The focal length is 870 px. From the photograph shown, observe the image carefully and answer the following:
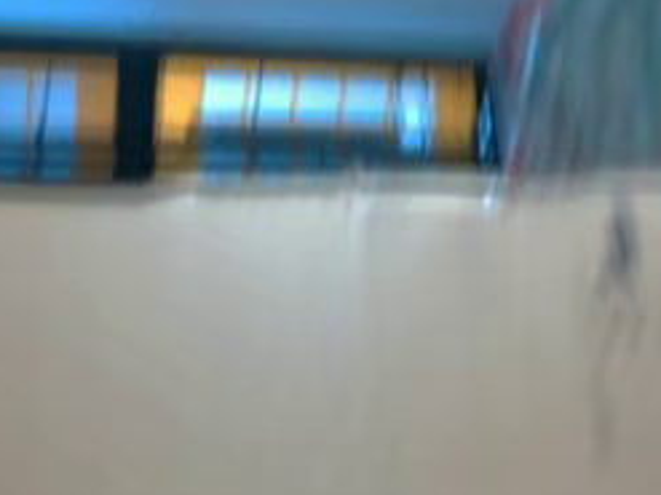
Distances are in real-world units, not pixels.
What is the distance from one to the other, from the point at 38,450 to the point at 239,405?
0.553ft

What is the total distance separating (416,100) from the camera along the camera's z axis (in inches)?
113.64

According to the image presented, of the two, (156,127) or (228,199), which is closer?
(228,199)

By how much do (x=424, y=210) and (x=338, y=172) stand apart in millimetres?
1939

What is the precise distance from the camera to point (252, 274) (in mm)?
773

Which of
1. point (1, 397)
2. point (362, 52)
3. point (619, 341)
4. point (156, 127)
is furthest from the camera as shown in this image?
point (362, 52)

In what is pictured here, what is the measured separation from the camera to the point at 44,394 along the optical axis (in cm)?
70.3

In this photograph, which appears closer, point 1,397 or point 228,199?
point 1,397

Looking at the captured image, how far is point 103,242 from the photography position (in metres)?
0.77

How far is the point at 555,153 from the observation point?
2.51m

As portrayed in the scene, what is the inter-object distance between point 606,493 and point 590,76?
180.6 cm

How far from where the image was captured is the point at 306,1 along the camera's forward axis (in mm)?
2742

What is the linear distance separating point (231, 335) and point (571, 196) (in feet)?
1.15

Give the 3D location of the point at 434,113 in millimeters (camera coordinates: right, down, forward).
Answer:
(327, -429, 2880)

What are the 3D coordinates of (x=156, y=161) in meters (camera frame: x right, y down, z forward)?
(-0.542, -0.263, 2.662)

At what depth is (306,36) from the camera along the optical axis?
2.83 metres

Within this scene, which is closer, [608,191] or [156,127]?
[608,191]

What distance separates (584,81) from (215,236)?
1810 millimetres

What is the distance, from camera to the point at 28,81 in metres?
2.68

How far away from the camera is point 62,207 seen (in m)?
0.78

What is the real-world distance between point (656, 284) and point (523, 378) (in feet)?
0.53

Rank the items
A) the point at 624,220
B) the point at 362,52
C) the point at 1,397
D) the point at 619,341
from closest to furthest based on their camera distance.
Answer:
the point at 1,397 → the point at 619,341 → the point at 624,220 → the point at 362,52

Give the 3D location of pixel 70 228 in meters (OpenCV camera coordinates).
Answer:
(-0.236, -0.017, 0.772)
